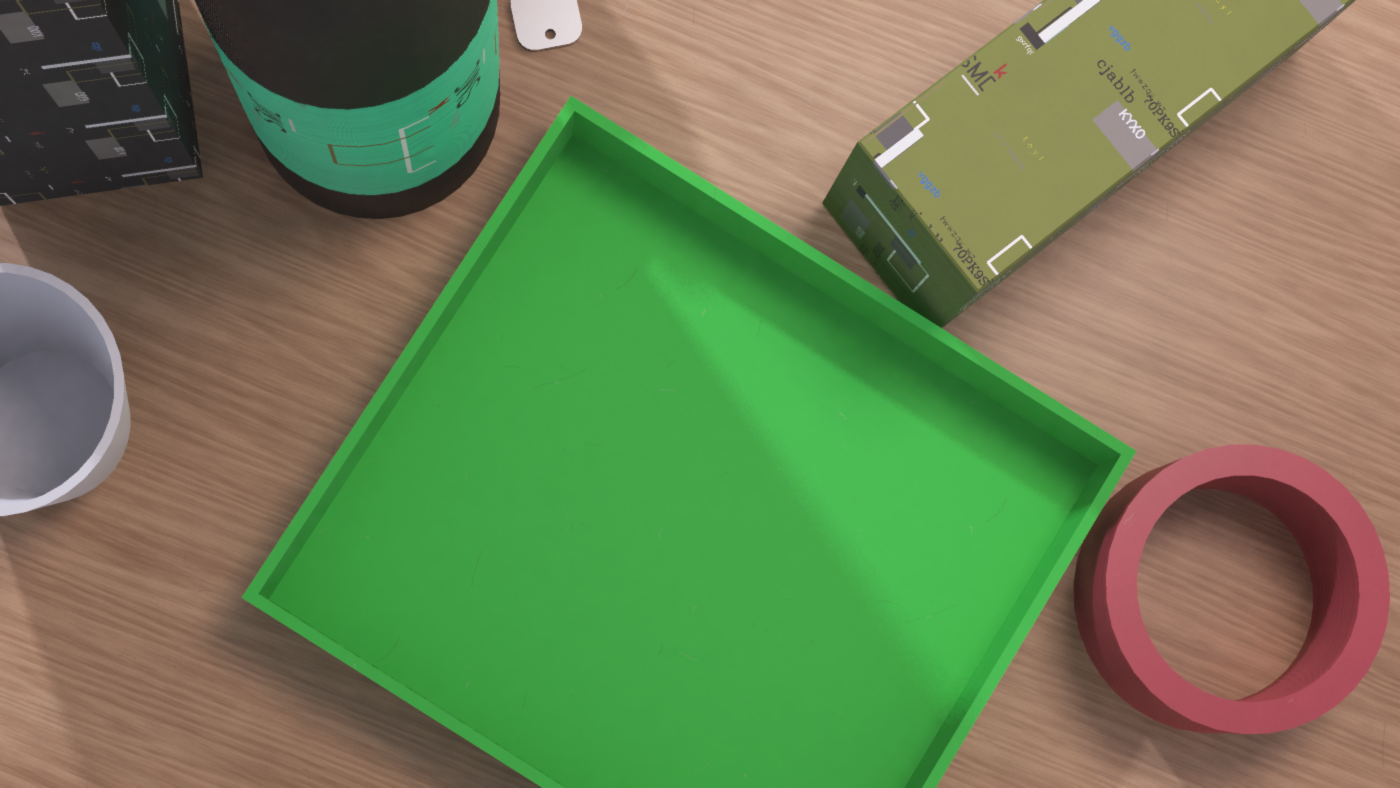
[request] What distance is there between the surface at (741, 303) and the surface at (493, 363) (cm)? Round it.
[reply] 9
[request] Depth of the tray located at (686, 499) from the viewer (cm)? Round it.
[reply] 84
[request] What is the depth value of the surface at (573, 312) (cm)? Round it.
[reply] 85
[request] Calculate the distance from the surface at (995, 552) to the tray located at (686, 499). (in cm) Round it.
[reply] 11
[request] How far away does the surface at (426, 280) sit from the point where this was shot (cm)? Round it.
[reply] 85
